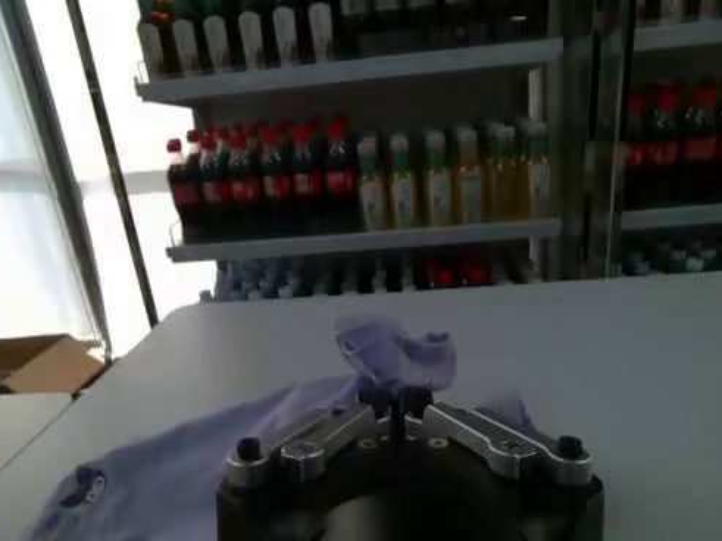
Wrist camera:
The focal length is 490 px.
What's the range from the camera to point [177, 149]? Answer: Roughly 1090 millimeters.
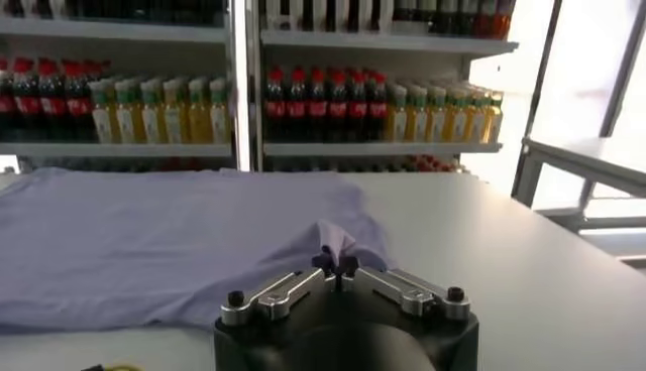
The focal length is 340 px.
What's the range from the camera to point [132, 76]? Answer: Roughly 1210 millimeters.
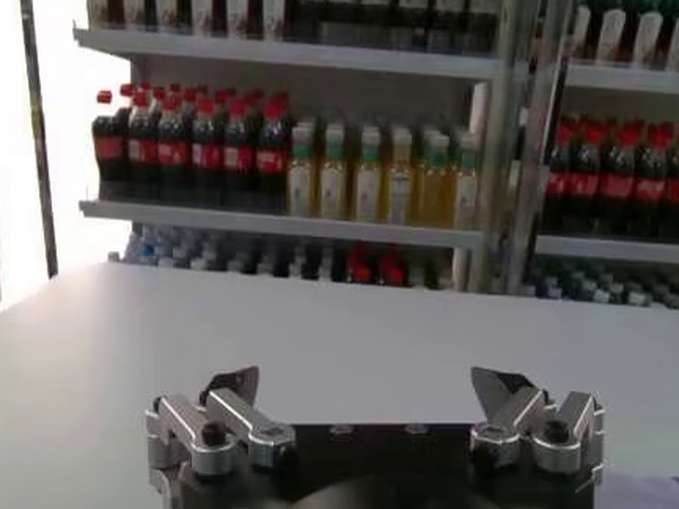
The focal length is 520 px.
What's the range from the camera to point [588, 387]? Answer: Roughly 449 millimeters.
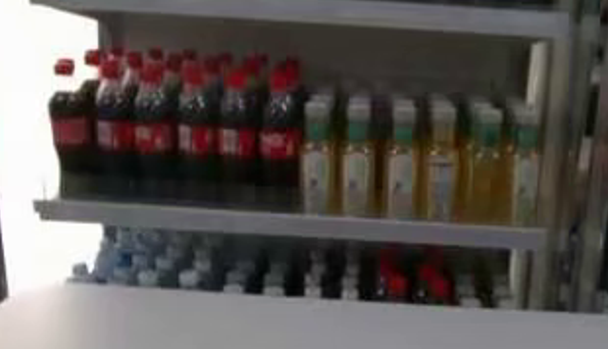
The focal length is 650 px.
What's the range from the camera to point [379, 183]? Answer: Roughly 1134 millimeters.
